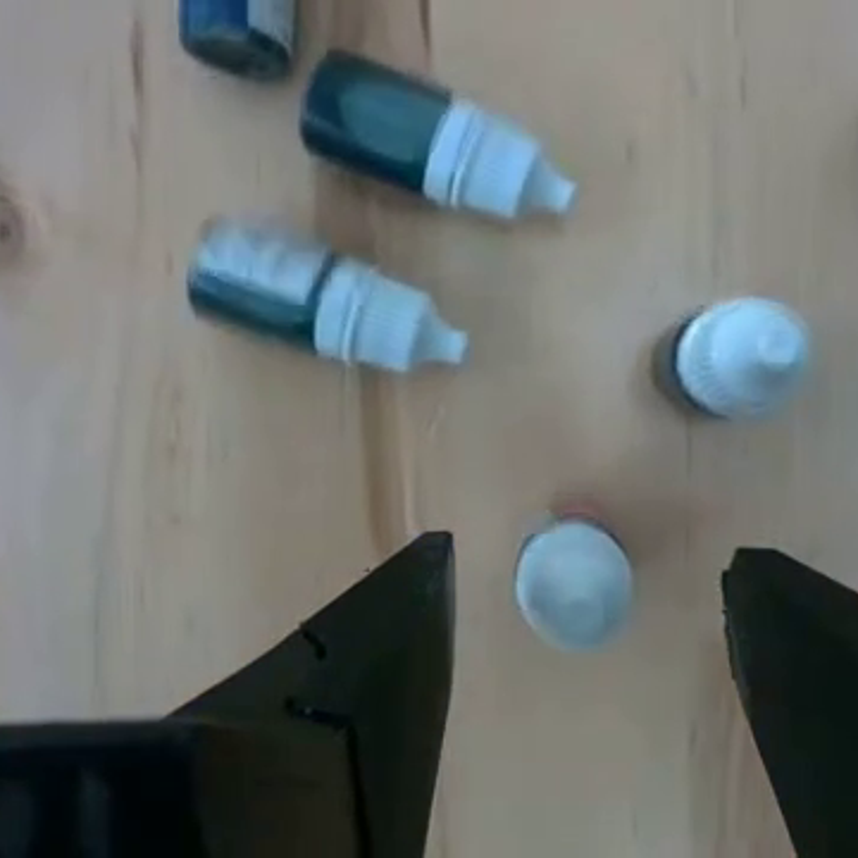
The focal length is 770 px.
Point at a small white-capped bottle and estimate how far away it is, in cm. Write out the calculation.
Pixel: (270, 282)
Edges: (195, 251), (466, 350)
Span in pixels = √((466 − 195)² + (350 − 251)²) = 289 px
Physical span ≈ 4.8 cm
Distance from the camera = focal length × physical span ÷ span in pixels = 770 × 4.8 ÷ 289 = 12.8 cm
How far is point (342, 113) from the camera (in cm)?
12.9
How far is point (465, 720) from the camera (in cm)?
14.9
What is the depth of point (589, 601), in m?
0.109
